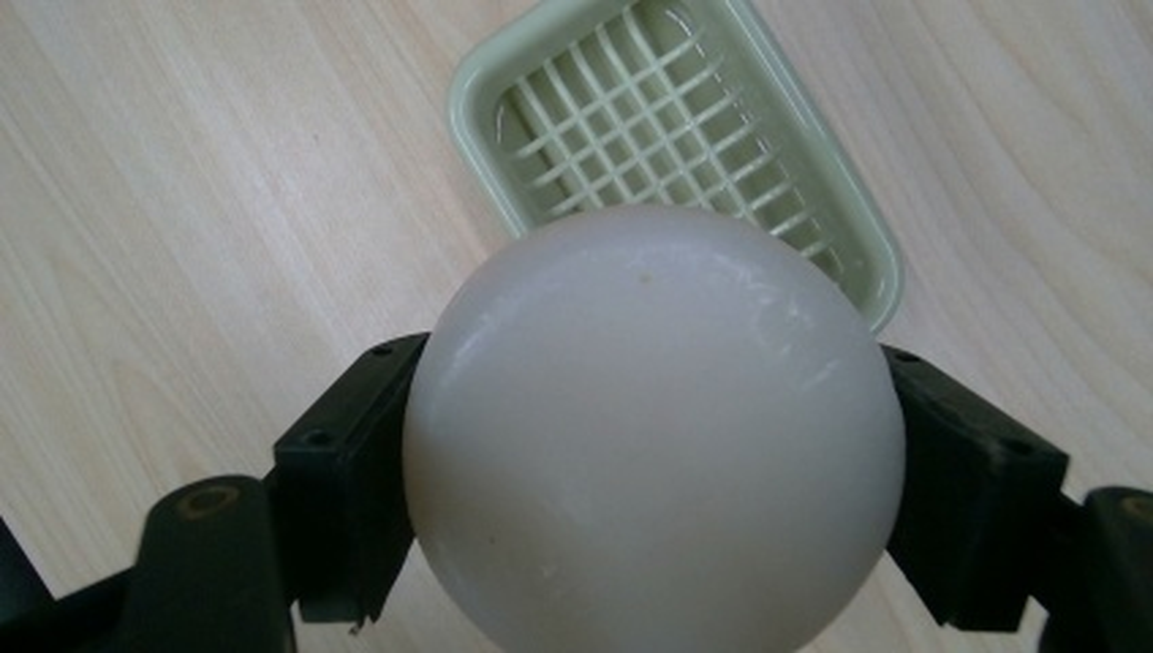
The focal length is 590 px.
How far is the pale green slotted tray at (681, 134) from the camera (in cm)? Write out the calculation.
True size ≈ 10.8 cm
Edge pixels: (457, 73), (857, 176)
Apparent size = √((857 - 457)² + (176 - 73)²) = 413 px
Depth = focal length · true size / apparent size = 590 · 10.8 / 413 = 15.4 cm
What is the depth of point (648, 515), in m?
0.072
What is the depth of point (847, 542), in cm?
7.5
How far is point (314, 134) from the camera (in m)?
0.193
